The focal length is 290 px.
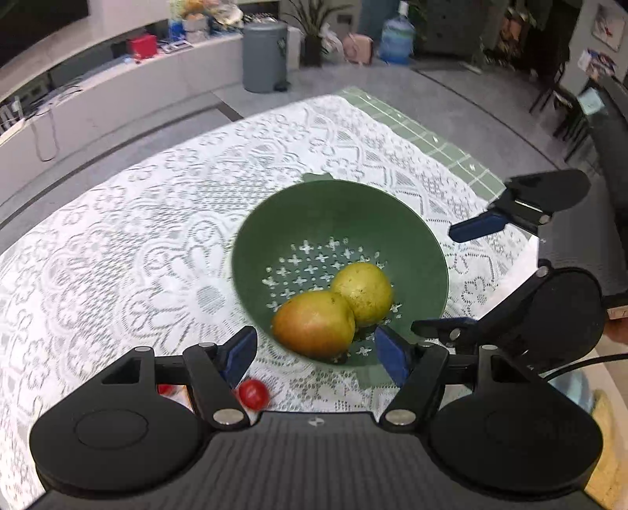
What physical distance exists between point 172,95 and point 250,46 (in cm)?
50.8

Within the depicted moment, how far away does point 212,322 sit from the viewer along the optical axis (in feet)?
0.968

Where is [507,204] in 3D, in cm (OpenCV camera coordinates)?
(13.9, -4.1, 17.6)

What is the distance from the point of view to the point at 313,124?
52.1 cm

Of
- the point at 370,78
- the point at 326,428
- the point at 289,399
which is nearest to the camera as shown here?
the point at 326,428

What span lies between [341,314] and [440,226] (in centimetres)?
25.1

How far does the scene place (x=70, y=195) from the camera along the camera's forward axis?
0.946 m

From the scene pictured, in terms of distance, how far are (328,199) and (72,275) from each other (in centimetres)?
36.6

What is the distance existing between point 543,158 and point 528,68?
11.209ft

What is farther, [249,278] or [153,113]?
[153,113]

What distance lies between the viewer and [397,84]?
1.699 meters

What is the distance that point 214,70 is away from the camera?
4.414ft

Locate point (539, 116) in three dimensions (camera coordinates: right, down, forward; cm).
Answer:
(226.6, -146.5, 202.2)

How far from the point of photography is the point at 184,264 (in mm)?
329

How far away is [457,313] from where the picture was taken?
323 millimetres

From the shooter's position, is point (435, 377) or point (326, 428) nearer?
point (326, 428)

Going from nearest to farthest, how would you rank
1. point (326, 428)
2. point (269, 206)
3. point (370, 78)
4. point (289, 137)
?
point (326, 428) → point (269, 206) → point (289, 137) → point (370, 78)

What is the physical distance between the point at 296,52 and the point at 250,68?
0.430m

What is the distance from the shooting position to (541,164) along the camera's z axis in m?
1.420

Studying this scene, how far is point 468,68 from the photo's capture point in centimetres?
239.3

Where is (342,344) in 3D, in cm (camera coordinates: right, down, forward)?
(2.2, 6.6, 22.6)

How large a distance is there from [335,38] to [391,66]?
1.779 ft

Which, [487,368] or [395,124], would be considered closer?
[487,368]
